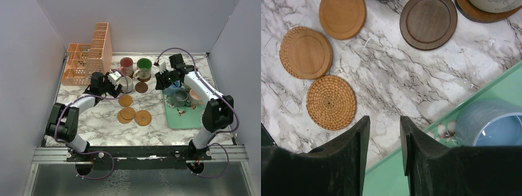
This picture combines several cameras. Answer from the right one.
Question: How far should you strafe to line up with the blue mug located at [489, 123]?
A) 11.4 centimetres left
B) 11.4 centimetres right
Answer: B

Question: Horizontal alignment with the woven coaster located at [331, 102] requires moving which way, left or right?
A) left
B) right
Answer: A

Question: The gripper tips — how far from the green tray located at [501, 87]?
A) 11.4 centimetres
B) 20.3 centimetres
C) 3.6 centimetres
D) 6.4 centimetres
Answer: B

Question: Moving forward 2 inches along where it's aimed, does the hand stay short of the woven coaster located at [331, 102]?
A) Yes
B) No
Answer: A

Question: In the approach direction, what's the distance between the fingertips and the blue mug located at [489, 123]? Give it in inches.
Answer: 0.3 inches.

